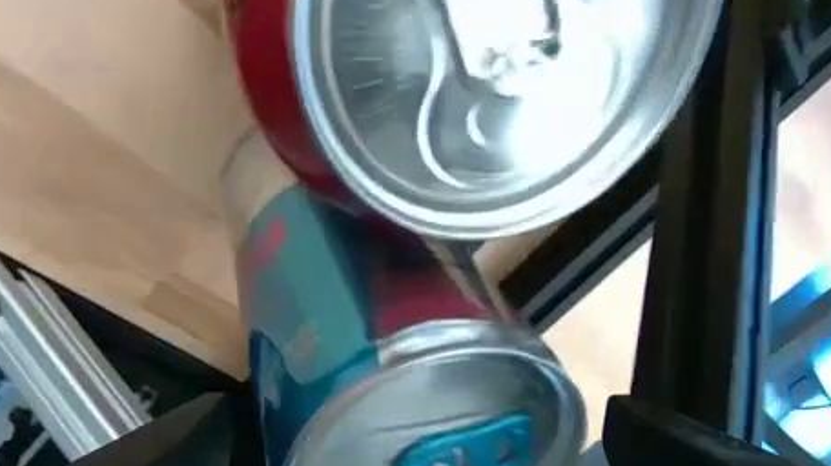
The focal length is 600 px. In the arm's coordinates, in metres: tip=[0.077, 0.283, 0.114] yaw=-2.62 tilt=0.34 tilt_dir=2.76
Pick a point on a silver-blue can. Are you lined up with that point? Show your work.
Silver-blue can: at (409, 426)
Going straight down, the gripper lands at: (417, 420)
Offset right in the picture ≈ -0.004 m
Offset up in the picture ≈ 0.008 m
Picture right, in the arm's axes = (cos(yaw), sin(yaw)) = (cos(-2.62), sin(-2.62)) = (-0.867, -0.498)
Picture up, in the arm's axes = (-sin(yaw), cos(yaw)) = (0.498, -0.867)
Move = offset right * picture right + offset up * picture up = -0.004 * (-0.867, -0.498) + 0.008 * (0.498, -0.867) = (0.007, -0.005) m
New position = tip + move = (0.077, 0.283) + (0.007, -0.005) = (0.084, 0.278) m
Length of the move = sqrt(0.007^2 + (-0.005)^2) = 0.009 m
Lined up (within 0.02 m)? 0.009 < 0.02, so yes
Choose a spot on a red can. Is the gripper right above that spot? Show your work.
Red can: at (500, 81)
Going straight down, the gripper lands at: (417, 420)
Offset right in the picture ≈ 0.006 m
Offset up in the picture ≈ 0.060 m
Picture right, in the arm's axes = (cos(yaw), sin(yaw)) = (cos(-2.62), sin(-2.62)) = (-0.867, -0.498)
Picture up, in the arm's axes = (-sin(yaw), cos(yaw)) = (0.498, -0.867)
Move = offset right * picture right + offset up * picture up = 0.006 * (-0.867, -0.498) + 0.060 * (0.498, -0.867) = (0.025, -0.055) m
New position = tip + move = (0.077, 0.283) + (0.025, -0.055) = (0.102, 0.228) m
Length of the move = sqrt(0.025^2 + (-0.055)^2) = 0.060 m
Lined up (within 0.02 m)? 0.060 >= 0.02, so no
